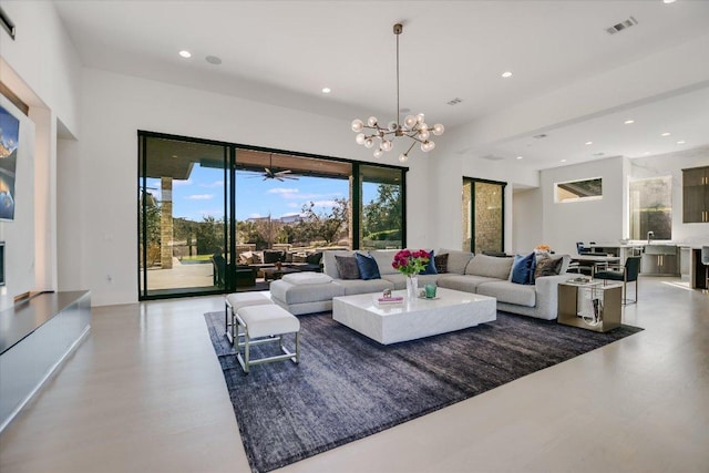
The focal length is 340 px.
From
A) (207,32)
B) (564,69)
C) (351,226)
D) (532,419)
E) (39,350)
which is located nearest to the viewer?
(532,419)

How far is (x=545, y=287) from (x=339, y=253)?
3065mm

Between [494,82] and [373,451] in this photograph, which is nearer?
[373,451]

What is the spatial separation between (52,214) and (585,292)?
6.75 m

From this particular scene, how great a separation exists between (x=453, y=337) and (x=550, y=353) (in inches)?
37.1

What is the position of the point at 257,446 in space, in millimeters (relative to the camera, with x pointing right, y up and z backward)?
(-535, -1161, -1852)

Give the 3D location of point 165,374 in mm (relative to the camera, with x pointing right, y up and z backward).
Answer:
(-1585, -1162, -2816)

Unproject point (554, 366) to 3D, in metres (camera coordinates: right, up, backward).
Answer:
(1.79, -1.16, -3.00)

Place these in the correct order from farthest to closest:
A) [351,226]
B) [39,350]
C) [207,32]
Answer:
[351,226]
[207,32]
[39,350]

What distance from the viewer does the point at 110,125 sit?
540cm

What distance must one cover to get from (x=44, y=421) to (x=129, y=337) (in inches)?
69.9

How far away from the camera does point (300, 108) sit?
6.85 m

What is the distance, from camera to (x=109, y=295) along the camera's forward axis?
213 inches

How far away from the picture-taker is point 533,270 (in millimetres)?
4848

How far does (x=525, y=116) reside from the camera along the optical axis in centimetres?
638

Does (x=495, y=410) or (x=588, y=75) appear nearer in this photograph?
(x=495, y=410)

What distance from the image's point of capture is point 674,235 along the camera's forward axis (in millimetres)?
9062

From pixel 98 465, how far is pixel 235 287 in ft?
16.2

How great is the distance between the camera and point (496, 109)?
22.4 feet

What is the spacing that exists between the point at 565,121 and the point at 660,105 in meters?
1.77

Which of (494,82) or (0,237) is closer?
(0,237)

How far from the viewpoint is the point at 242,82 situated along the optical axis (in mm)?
5645

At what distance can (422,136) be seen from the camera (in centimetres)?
450
